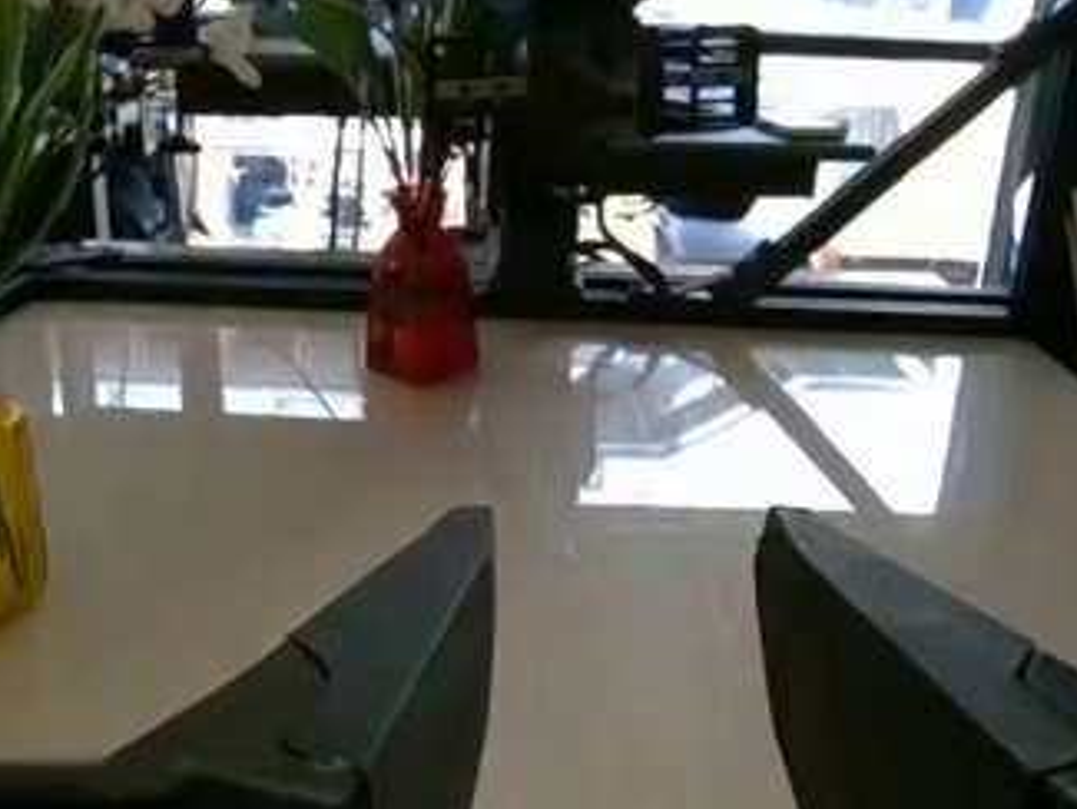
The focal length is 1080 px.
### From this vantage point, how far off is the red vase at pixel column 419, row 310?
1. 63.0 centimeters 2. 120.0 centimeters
1

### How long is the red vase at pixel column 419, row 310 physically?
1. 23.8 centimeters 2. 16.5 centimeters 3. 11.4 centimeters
3

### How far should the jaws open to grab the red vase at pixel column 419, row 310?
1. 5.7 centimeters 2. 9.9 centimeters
1

